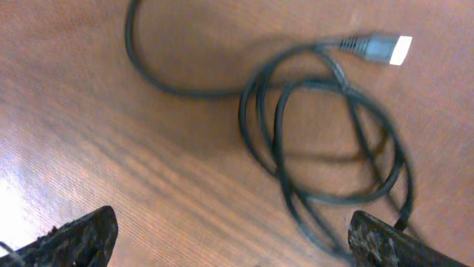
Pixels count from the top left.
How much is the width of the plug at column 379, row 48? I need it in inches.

It measures about 1.0 in.

